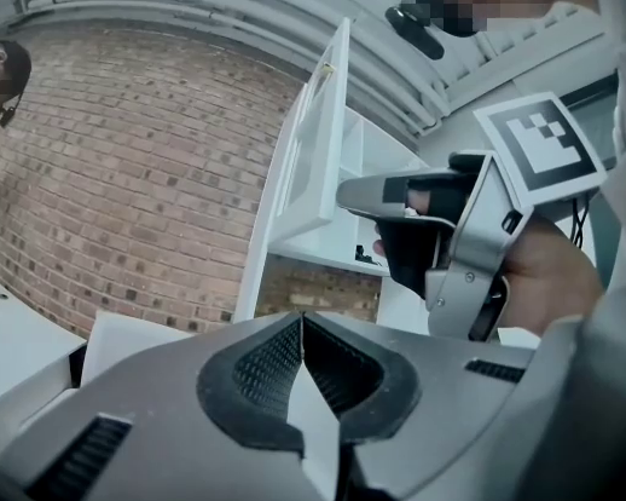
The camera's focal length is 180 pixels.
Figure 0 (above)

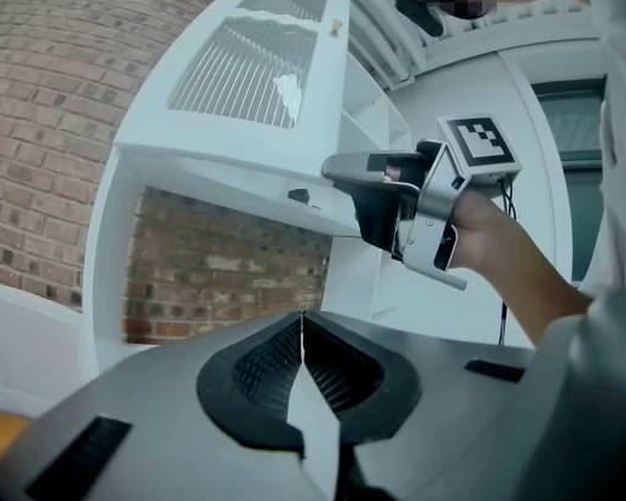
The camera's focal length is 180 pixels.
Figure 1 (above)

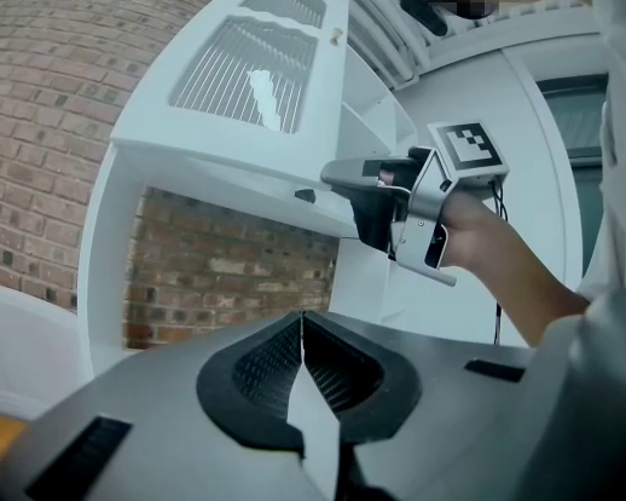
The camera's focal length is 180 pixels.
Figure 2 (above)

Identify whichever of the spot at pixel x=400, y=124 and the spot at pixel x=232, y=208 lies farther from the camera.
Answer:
the spot at pixel x=400, y=124
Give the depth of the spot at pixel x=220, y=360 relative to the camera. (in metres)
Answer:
approx. 0.061m
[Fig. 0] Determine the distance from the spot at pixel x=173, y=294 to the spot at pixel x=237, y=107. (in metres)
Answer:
approx. 0.914m
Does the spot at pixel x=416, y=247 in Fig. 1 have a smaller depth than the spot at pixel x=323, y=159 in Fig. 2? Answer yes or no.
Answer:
yes
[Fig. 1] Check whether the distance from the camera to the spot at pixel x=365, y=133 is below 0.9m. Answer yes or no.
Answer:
yes
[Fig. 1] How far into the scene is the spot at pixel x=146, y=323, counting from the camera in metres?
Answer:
approx. 0.416m
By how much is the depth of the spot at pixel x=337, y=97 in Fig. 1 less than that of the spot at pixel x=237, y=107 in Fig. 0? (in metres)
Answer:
0.502m
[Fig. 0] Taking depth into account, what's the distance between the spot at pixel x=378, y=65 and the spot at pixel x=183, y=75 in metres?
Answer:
approx. 1.232m
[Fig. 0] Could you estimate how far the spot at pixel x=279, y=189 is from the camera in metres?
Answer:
approx. 0.459m
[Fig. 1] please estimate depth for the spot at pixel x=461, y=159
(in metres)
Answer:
approx. 0.112m
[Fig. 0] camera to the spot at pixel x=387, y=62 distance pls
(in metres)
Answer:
approx. 0.765m
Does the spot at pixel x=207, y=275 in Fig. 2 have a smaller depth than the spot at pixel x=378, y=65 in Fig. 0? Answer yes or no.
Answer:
yes
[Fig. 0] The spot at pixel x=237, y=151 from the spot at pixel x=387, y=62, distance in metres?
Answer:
approx. 1.132m
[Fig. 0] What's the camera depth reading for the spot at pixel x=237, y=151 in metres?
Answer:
approx. 0.704m
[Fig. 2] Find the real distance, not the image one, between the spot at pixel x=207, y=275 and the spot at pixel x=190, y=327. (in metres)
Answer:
approx. 0.177m
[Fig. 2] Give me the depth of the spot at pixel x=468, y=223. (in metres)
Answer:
approx. 0.140m
